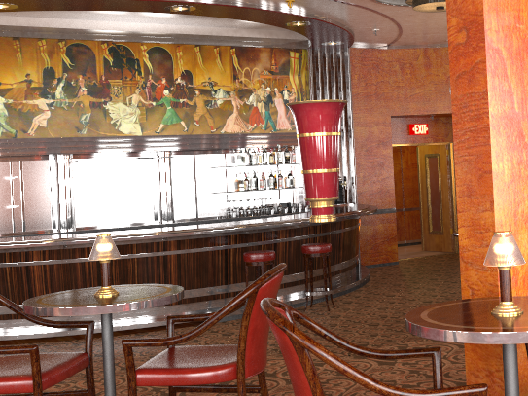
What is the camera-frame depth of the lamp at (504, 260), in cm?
267.4
